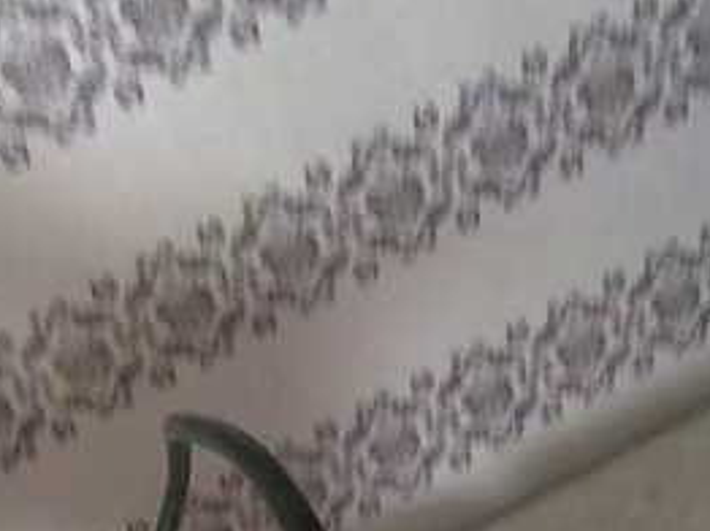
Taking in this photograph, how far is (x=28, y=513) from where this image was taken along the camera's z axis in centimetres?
56.9

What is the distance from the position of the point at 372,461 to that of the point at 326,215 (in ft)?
0.490

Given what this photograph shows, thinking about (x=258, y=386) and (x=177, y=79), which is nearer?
(x=177, y=79)

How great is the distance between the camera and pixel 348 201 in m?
0.546

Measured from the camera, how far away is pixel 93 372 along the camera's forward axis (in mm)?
550

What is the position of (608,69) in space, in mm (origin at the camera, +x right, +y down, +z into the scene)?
(126, -96, 547)

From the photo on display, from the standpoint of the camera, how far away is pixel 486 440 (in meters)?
0.612

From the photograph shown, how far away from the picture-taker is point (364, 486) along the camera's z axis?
23.85 inches

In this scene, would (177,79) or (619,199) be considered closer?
(177,79)

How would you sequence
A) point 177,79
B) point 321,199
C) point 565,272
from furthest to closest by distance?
point 565,272 > point 321,199 > point 177,79

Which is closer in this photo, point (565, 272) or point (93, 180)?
point (93, 180)

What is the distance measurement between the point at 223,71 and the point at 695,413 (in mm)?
338

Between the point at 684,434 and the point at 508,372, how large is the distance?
11.2 cm

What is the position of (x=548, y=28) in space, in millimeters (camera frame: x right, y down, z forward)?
(94, -113, 534)

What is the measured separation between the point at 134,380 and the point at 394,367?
0.457 ft

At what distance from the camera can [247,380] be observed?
569mm

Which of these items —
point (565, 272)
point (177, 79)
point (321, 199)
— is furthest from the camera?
point (565, 272)

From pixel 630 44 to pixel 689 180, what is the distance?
83 mm

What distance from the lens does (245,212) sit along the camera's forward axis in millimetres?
537

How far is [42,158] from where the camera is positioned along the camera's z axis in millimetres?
508

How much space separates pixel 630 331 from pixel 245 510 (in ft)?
0.791

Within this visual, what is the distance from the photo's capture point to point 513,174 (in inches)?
21.97

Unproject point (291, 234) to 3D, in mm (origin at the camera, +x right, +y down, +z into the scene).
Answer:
(-32, -15, 546)
